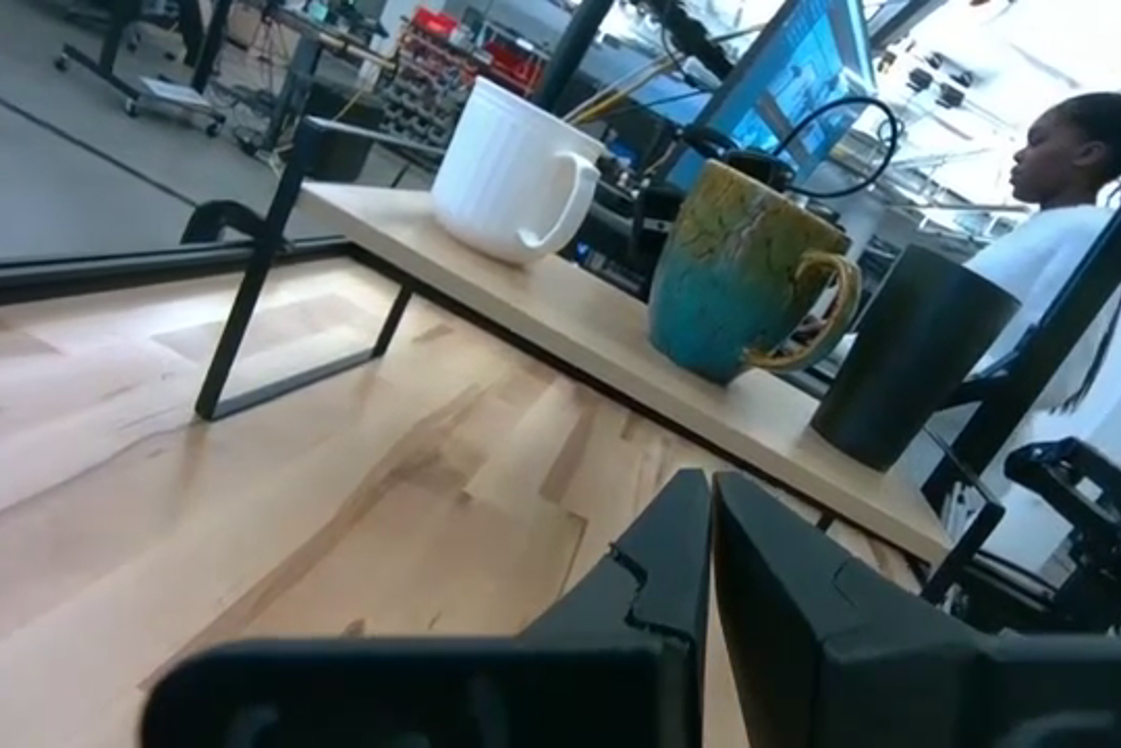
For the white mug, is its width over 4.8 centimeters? Yes.
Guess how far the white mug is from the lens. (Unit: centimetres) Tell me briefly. The range from the camera to the white mug is 39.2 centimeters.
